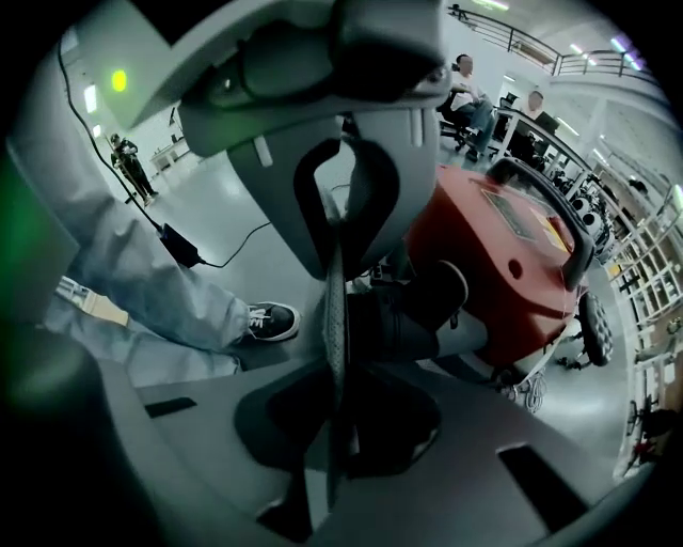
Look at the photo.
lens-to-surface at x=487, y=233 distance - 8.9 cm
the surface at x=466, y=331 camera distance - 10.6 cm
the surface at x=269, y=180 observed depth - 8.2 cm
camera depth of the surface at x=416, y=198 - 9.7 cm
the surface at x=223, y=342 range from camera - 34.3 cm
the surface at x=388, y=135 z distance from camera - 7.1 cm
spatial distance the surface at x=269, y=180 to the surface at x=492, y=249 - 14.5 cm
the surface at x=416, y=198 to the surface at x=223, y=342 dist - 49.2 cm
